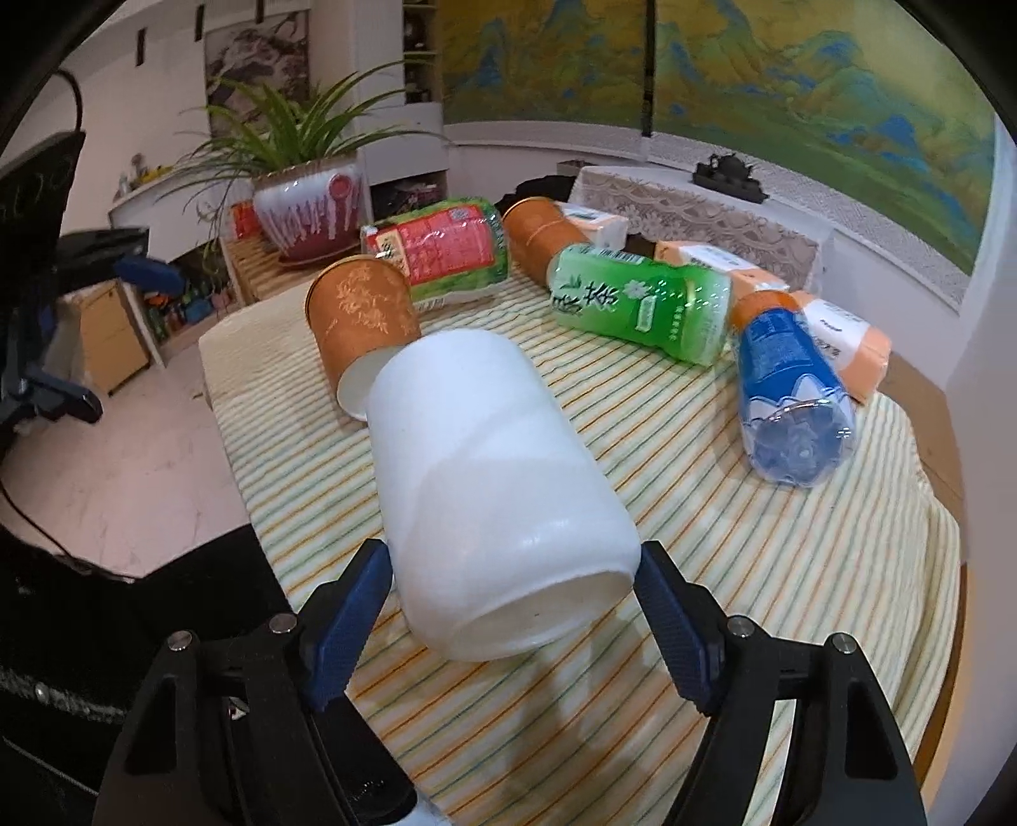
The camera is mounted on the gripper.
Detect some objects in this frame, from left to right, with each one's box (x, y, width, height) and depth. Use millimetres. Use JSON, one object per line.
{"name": "striped tablecloth", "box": [200, 278, 759, 548], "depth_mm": 106}
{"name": "brown paper cup", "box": [305, 255, 116, 166], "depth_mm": 181}
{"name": "red and green package", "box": [361, 198, 147, 113], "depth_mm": 244}
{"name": "brown paper cup", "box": [502, 196, 86, 91], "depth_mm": 293}
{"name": "green plastic bottle", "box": [548, 244, 184, 121], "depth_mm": 213}
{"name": "orange and white box", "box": [556, 202, 73, 49], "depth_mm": 343}
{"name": "white lace tablecloth", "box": [570, 166, 259, 125], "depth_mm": 854}
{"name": "orange and white box", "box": [655, 241, 134, 60], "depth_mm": 260}
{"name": "blue plastic bottle", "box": [731, 291, 125, 196], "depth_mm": 143}

